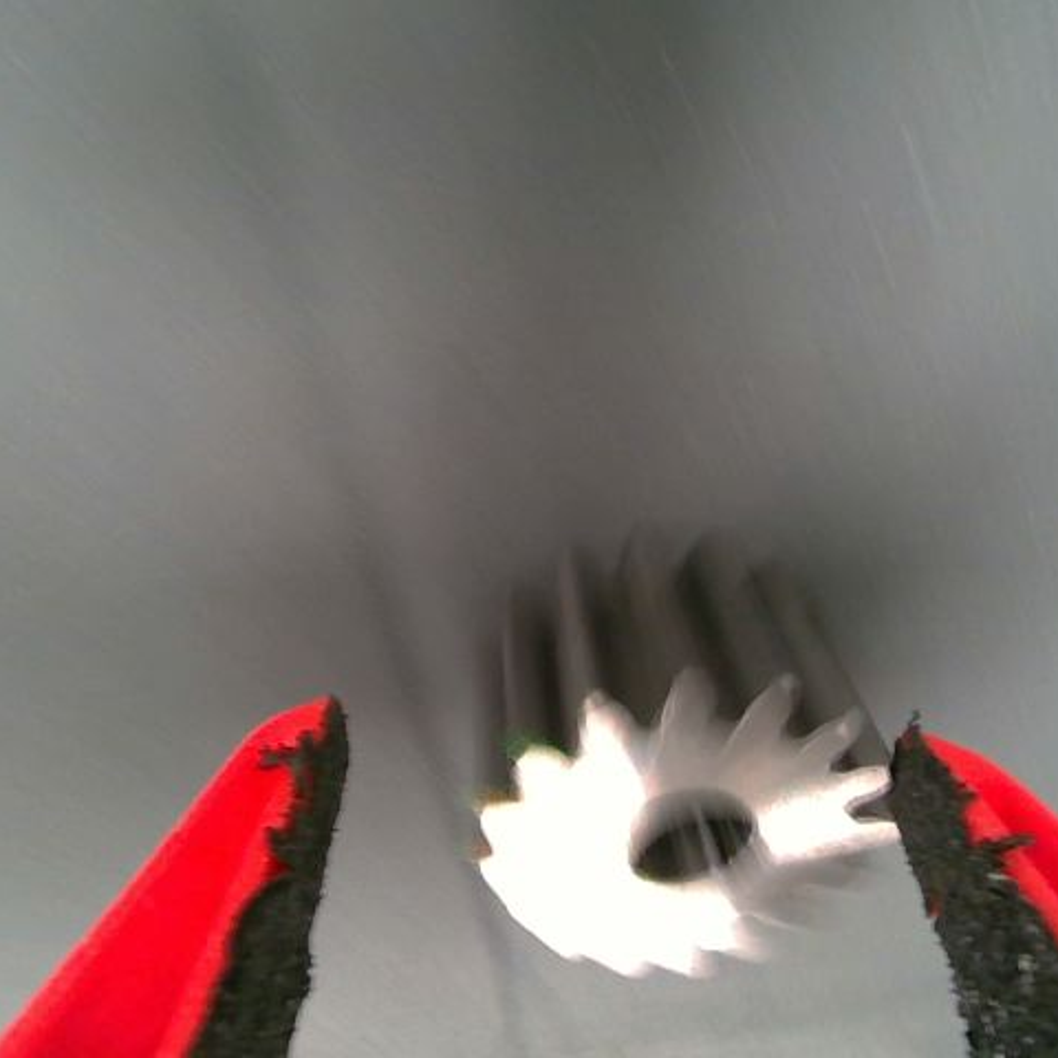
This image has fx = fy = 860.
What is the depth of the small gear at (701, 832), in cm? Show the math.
Real size ≈ 3.6 cm
Edges: (586, 702), (778, 920)
Apparent size = sqrt((778 - 586)^2 + (920 - 702)^2) = 290 px
Depth = focal length * real size / apparent size = 860 * 3.6 / 290 = 10.7 cm
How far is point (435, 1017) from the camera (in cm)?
18.0
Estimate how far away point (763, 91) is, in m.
0.086
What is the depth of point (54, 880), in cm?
14.7
